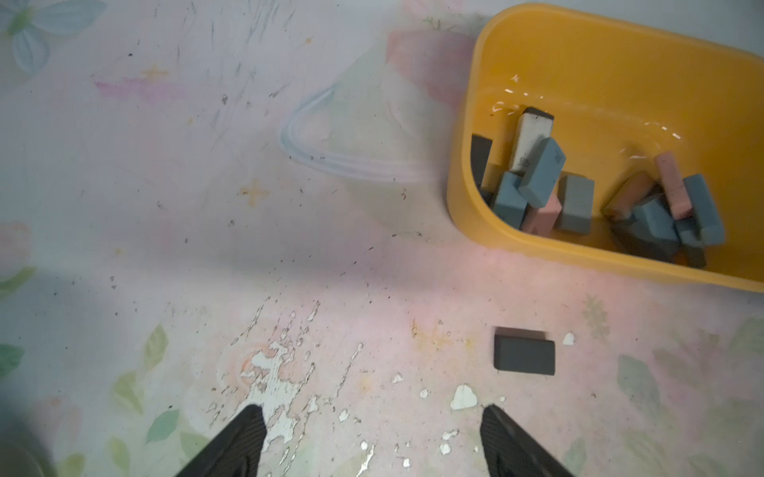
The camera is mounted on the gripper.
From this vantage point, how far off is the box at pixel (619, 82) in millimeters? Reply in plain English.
The distance from the camera to the box at pixel (619, 82) is 222 mm.
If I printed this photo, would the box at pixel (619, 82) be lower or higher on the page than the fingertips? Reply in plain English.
In the photo, the box at pixel (619, 82) appears higher than the fingertips.
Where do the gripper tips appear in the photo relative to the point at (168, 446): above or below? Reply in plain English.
The gripper tips appear above the point at (168, 446) in the photo.
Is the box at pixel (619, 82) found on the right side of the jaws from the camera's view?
yes
